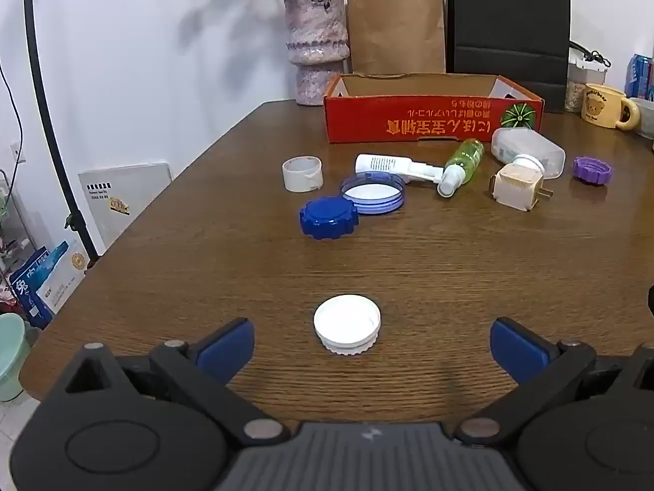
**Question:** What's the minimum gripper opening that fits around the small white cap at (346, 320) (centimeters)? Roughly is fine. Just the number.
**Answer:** 4

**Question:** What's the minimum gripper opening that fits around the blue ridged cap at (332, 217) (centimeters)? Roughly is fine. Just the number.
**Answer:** 5

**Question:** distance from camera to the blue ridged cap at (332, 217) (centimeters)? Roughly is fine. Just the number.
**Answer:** 32

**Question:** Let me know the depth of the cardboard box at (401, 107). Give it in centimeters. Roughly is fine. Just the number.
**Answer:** 50

